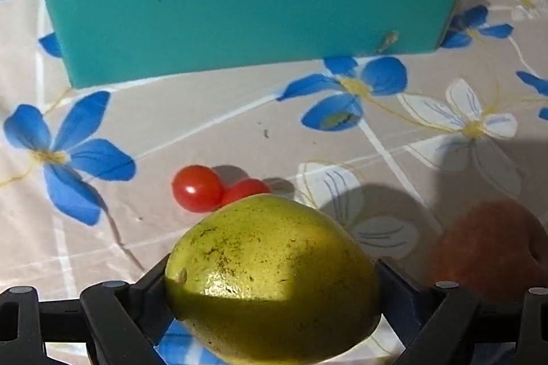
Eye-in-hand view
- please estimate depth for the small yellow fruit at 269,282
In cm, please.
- Around 10.6 cm
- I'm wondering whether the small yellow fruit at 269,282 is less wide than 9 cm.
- Yes
